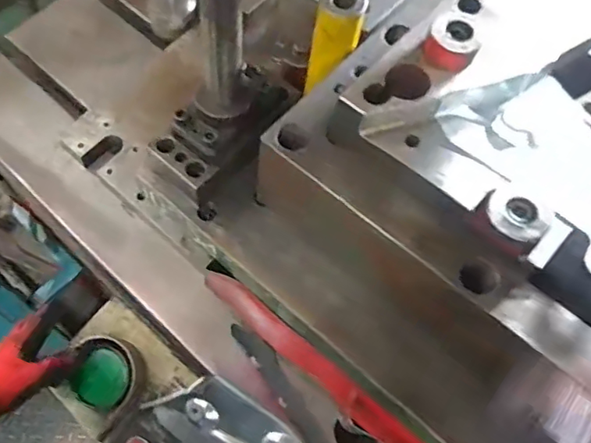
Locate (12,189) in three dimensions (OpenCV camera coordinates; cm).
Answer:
(-45.9, -5.2, 82.6)

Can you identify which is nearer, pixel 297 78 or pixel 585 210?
pixel 585 210

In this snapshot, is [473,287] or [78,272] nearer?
[473,287]

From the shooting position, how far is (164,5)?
0.75 m

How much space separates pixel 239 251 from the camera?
1.704ft

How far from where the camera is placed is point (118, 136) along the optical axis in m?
0.69

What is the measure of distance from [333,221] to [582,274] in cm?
19.0

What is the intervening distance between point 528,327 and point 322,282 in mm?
172

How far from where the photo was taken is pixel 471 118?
1.452 ft

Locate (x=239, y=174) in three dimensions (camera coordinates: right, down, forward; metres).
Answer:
(-0.059, -0.048, 0.555)

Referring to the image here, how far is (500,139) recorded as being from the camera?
44.2cm

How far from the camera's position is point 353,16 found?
47.5 centimetres

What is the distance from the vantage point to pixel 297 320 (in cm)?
51.8

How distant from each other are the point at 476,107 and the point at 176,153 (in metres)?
0.26

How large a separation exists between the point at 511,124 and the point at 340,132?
12.8 centimetres

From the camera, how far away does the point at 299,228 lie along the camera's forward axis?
0.51 metres

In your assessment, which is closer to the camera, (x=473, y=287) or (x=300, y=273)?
(x=473, y=287)

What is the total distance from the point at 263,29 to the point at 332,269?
1.500ft

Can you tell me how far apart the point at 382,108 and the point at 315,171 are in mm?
76

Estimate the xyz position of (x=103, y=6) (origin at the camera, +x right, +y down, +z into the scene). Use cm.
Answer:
(-31.5, -35.1, 86.5)

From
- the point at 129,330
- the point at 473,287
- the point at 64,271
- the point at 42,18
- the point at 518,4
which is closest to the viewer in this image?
the point at 473,287

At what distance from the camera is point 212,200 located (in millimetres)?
544

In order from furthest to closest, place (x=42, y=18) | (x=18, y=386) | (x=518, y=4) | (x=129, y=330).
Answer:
(x=42, y=18), (x=518, y=4), (x=129, y=330), (x=18, y=386)
